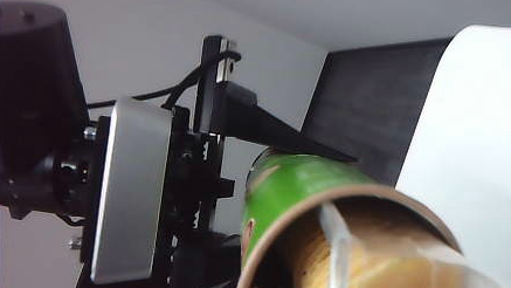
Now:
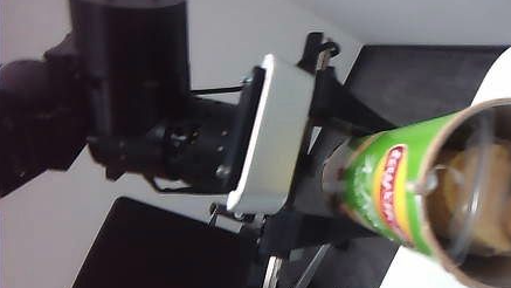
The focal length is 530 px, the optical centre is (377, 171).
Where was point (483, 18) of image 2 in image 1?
[439, 11]
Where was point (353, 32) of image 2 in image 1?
[317, 41]
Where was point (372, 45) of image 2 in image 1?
[338, 51]
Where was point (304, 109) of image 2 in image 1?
moved
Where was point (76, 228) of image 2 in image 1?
[59, 273]
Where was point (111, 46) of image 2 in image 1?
moved
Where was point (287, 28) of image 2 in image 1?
[249, 45]
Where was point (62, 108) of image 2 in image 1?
moved
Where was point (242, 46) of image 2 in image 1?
hidden
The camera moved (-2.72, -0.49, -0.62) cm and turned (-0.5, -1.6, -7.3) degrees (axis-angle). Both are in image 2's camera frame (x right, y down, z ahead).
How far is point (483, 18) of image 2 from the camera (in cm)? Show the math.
Same point in image 1: (439, 11)
Lens distortion: small
Corrected for the turn = (439, 11) rotated by (0.5, 1.6, 7.3) degrees = (474, 15)
Disparity in x = 474 − 483 = -9 px, too small to triangulate
Estimated depth ≈ 169.0 cm
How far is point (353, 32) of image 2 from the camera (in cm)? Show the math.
Same point in image 1: (317, 41)
Lens distortion: small
Corrected for the turn = (317, 41) rotated by (0.5, 1.6, 7.3) degrees = (349, 31)
Disparity in x = 349 − 353 = -4 px, too small to triangulate
Estimated depth ≈ 298.2 cm
